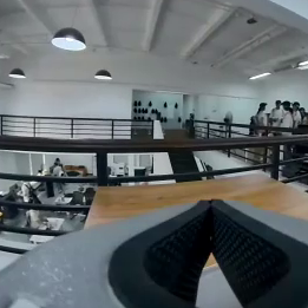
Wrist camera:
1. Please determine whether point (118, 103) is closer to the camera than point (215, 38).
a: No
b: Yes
a: No
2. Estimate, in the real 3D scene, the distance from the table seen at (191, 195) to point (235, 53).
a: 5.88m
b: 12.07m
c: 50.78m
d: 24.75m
a: 5.88m
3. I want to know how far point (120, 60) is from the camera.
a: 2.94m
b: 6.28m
b: 6.28m
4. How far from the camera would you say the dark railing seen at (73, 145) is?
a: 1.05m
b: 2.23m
a: 1.05m
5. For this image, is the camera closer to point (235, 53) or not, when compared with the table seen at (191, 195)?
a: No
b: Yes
a: No
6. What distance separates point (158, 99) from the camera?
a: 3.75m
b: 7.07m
b: 7.07m
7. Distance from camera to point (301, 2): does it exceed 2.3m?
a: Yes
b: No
b: No
